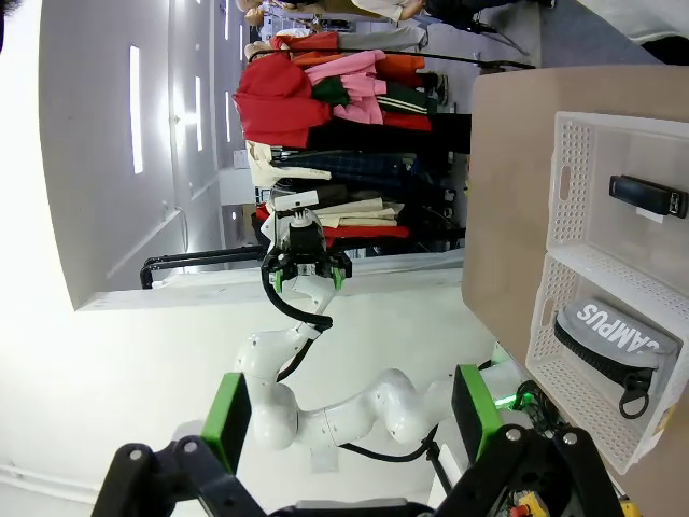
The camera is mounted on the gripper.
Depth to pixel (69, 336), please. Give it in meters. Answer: around 1.845 meters
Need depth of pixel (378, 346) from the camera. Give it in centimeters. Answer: around 207.6 centimeters
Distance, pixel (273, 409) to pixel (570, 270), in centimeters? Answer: around 69.2 centimeters
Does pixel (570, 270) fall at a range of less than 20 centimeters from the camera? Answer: nope
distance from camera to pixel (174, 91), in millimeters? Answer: around 3902 millimeters
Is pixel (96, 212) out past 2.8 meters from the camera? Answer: nope
